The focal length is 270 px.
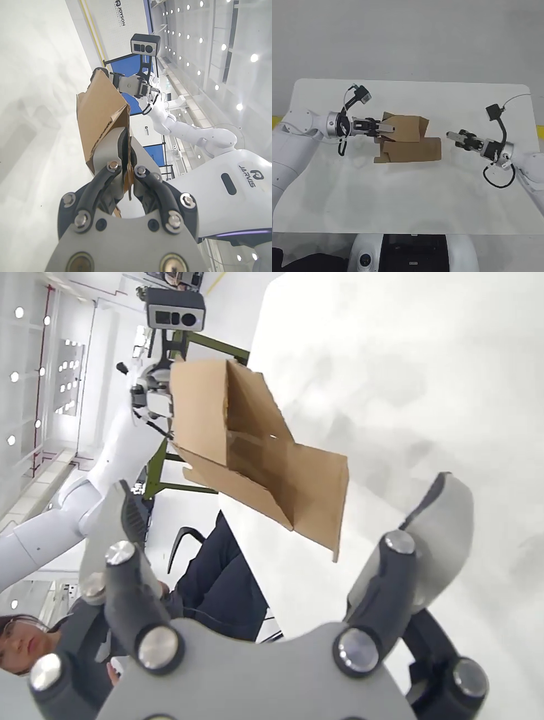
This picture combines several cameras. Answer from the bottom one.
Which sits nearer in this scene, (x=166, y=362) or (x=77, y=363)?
(x=166, y=362)

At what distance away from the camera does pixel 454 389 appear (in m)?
0.213

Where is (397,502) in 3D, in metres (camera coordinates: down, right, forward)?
(0.006, 0.123, 0.262)

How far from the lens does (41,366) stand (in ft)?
18.156

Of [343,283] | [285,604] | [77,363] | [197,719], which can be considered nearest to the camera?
[197,719]

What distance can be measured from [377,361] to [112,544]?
316mm

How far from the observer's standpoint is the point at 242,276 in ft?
8.708

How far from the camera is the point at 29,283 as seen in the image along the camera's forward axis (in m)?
4.650

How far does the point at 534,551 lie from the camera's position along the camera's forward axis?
0.166 m

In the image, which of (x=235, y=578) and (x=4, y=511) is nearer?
(x=235, y=578)

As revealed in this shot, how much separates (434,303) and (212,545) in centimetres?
85.1

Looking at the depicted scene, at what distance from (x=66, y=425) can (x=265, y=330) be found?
7408 mm

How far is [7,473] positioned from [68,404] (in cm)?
202.0

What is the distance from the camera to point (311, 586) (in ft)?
1.255

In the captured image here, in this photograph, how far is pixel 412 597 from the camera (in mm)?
71

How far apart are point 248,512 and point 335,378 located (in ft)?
1.132

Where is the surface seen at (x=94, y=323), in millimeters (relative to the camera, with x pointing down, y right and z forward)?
(-3855, -4001, 5207)

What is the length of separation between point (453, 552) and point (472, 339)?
22.2 cm

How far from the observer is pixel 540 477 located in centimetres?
16.3

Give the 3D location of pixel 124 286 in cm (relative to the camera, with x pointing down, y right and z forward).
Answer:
(-469.8, -333.6, 511.2)

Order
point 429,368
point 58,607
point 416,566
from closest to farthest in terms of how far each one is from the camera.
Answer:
point 416,566
point 429,368
point 58,607

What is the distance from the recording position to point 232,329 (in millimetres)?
2775

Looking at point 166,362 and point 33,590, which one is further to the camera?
point 33,590
